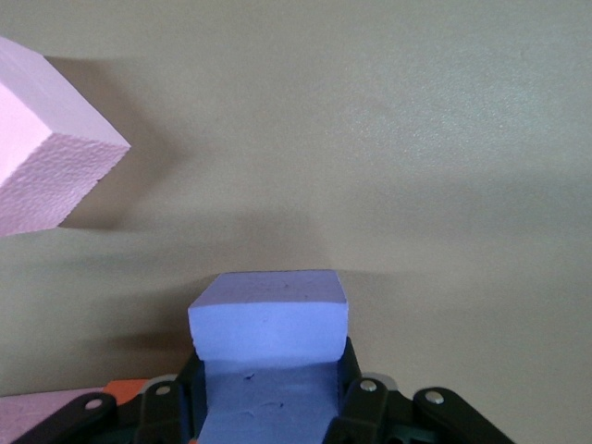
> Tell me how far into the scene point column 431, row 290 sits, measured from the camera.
Its depth is about 19.1 centimetres.
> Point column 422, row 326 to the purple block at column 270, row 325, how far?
I'd say 10.5 centimetres.
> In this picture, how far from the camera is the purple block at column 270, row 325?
Roughly 12.7 centimetres.
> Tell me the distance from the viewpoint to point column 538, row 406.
Roughly 20.0 centimetres from the viewpoint.
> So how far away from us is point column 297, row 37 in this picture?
Close to 17.5 centimetres.
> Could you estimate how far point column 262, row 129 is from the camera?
Looks like 18.0 centimetres.
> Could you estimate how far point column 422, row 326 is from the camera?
Point column 422, row 326 sits about 19.4 centimetres away.
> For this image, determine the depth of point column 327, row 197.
The depth is 18.4 centimetres.
